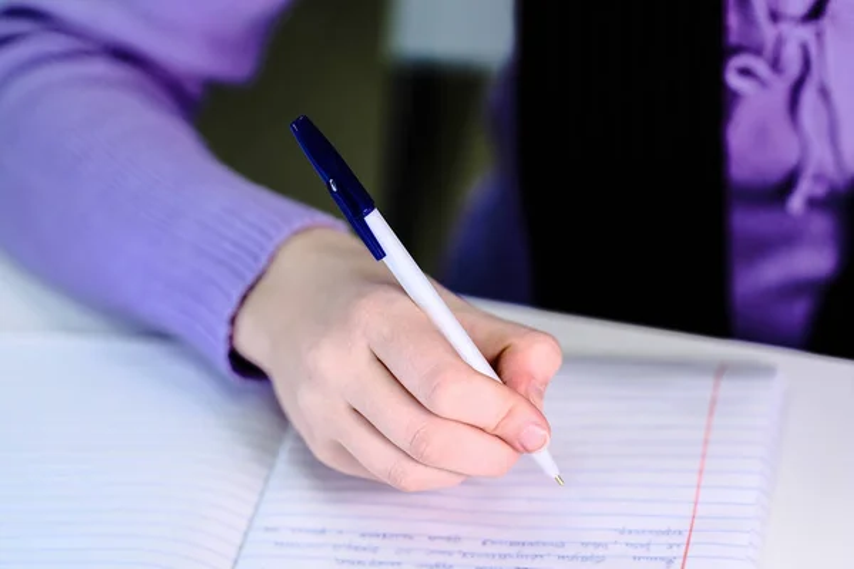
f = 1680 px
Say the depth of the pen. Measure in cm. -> 55.4 centimetres
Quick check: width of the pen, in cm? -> 0.9 centimetres
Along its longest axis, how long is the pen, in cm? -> 14.9 centimetres
